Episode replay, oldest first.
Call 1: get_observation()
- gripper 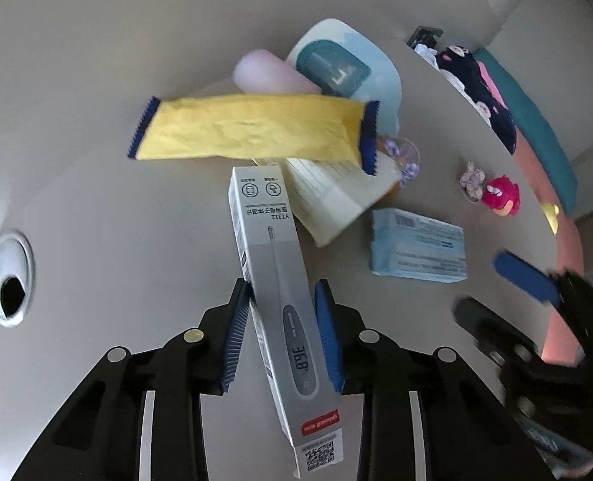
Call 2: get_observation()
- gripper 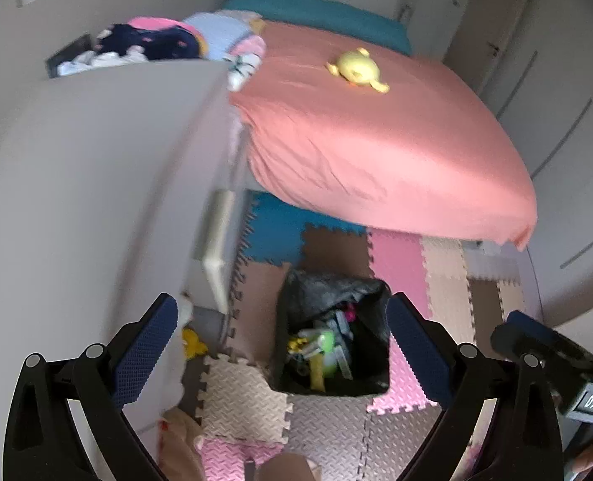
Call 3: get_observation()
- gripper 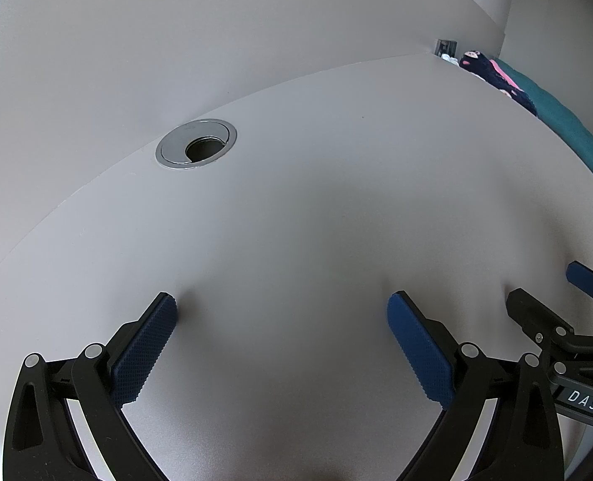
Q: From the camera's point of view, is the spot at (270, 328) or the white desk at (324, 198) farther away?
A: white desk at (324, 198)
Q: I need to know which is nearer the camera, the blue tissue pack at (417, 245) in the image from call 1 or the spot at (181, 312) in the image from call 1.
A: spot at (181, 312) in the image from call 1
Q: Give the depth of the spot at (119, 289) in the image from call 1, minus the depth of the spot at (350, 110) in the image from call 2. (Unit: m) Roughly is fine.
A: -0.67
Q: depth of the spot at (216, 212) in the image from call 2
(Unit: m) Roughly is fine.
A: 0.54
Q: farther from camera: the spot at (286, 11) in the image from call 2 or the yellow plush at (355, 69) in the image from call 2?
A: spot at (286, 11) in the image from call 2
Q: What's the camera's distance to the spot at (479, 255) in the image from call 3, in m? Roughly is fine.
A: 0.14
